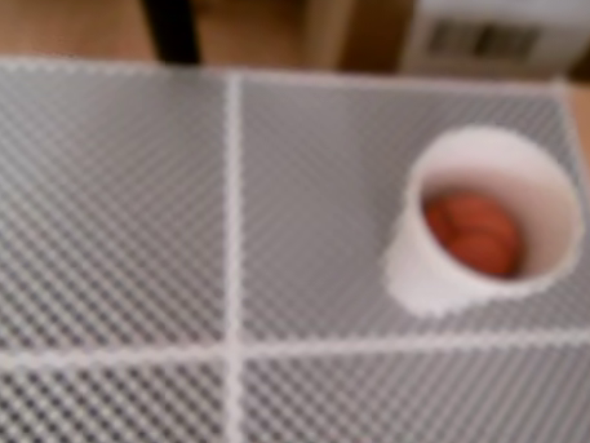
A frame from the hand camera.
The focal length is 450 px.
How far apart, point to point, are the spot at [248, 35] and the cup @ [434, 274]? In inches, please. 32.5 in
How far apart, point to point, are the spot at [528, 430] and the orange ball @ [474, 234]? In inches, please. 5.3 in
How far apart, point to point, are the spot at [176, 315] and the spot at [256, 329]? In inches, please. 1.9 in
